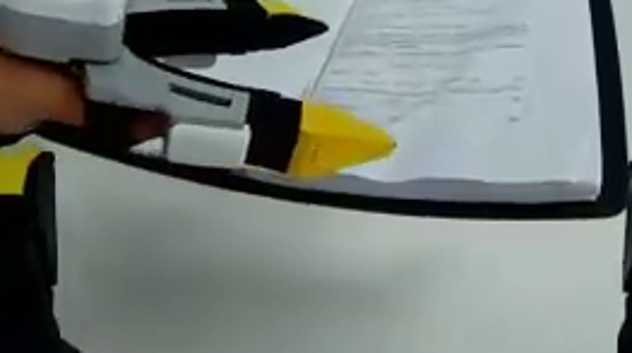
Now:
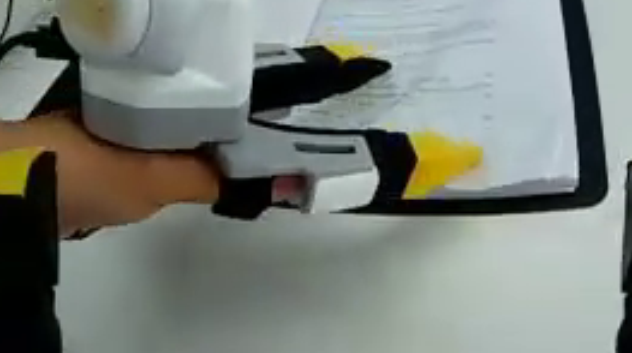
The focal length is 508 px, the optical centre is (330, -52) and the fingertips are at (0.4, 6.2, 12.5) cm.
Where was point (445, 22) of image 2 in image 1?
[476, 25]
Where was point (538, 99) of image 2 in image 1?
[564, 104]
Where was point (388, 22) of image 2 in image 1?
[419, 23]
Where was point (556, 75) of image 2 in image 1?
[582, 82]
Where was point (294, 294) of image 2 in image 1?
[302, 289]
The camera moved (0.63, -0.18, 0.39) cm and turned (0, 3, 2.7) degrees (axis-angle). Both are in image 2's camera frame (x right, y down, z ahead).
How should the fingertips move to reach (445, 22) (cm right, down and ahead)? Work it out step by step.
In image 1: (476, 25)
Lens distortion: small
Without the rotation = (476, 25) rotated by (0, -3, -2.7) degrees = (451, 18)
Disparity in x = 451 - 445 = 6 px, too small to triangulate
Depth by eye ≈ 33.4 cm
Right of the camera ≈ 7.8 cm
Down from the camera ≈ 5.0 cm
From the fingertips = (right, down, depth) - fingertips = (7.8, 5.0, 33.4) - (0.4, 6.2, 12.5) = (7.4, -1.2, 20.9) cm
Would the fingertips close on that exact spot? no
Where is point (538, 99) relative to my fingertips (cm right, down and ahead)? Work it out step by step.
In image 1: (564, 104)
Lens distortion: too large to triangulate
Depth by eye ≈ 25.2 cm
Right of the camera ≈ 11.3 cm
Down from the camera ≈ 8.3 cm
From the fingertips = (right, down, depth) - fingertips = (11.3, 8.3, 25.2) - (0.4, 6.2, 12.5) = (10.9, 2.1, 12.7) cm
Would the fingertips close on that exact spot? no
